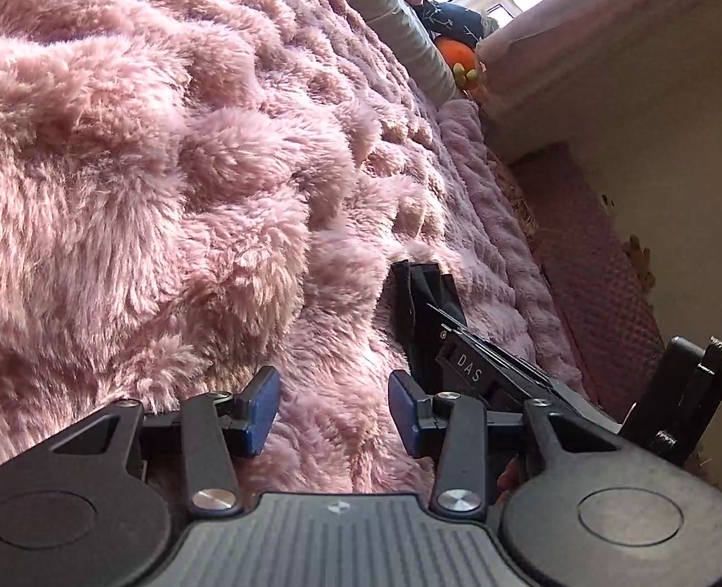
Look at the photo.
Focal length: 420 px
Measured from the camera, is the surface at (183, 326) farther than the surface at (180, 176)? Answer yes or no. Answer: No.
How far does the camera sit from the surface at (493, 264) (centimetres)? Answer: 78.4 cm.
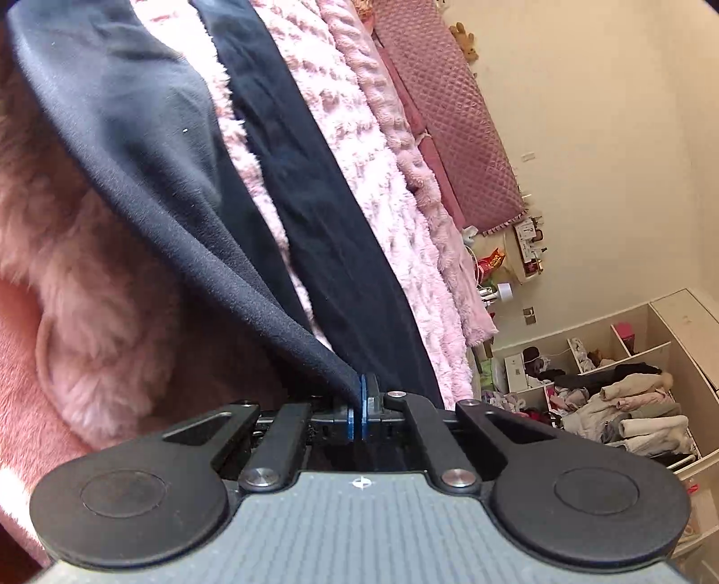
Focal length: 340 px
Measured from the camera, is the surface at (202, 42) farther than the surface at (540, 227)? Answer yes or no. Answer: No.
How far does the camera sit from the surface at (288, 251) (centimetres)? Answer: 28.6 cm.
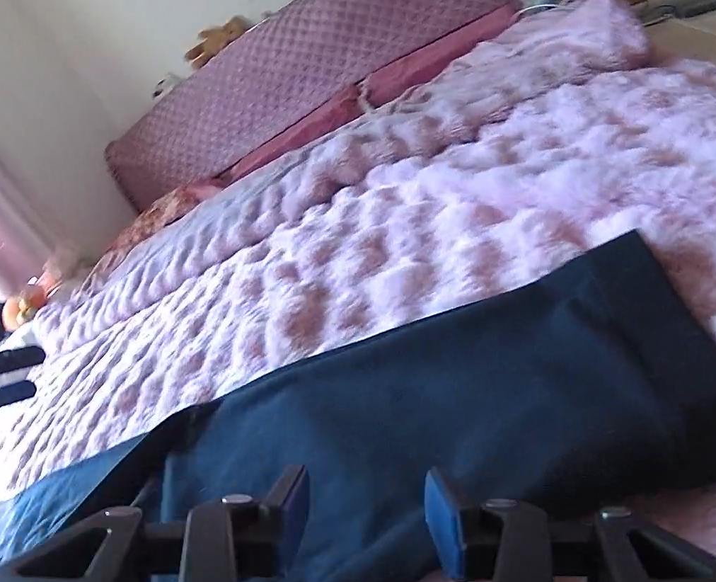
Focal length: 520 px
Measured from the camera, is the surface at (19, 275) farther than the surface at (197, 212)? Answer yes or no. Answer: Yes.
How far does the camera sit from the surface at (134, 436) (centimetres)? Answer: 54.1 cm.
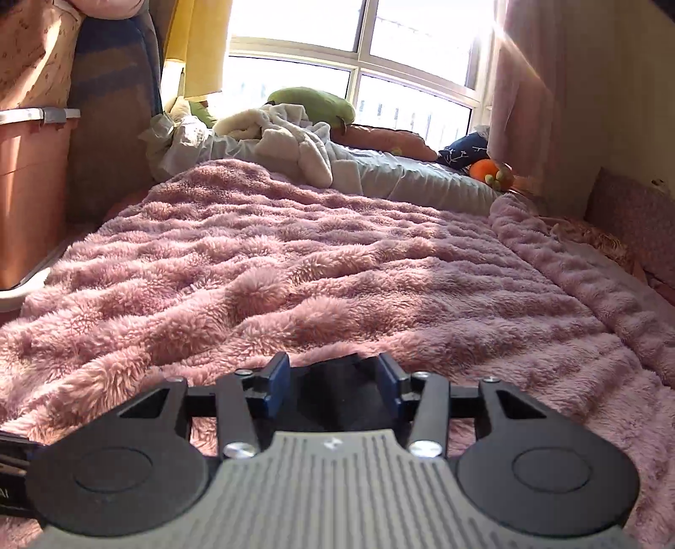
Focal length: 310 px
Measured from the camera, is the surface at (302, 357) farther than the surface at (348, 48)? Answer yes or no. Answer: No.
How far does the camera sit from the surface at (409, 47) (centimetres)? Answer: 154.0 cm.
